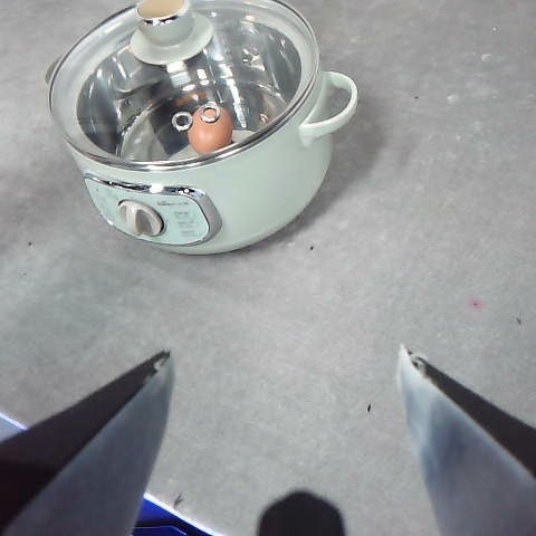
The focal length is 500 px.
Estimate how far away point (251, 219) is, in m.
0.442
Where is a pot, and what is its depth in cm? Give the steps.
Pixel: (252, 201)
Edges: (93, 201), (313, 31)
Size in pixels = sqrt((313 - 93)**2 + (201 - 31)**2) = 278 px
Actual size ~ 24.4 cm
Depth = focal length * actual size / size in pixels = 500 * 24.4 / 278 = 43.9 cm
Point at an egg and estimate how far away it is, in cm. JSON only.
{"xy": [211, 130], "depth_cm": 45.8}
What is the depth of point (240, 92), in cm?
51.6
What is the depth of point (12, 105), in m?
0.654
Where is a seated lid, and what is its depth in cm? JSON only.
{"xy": [183, 84], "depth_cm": 51.2}
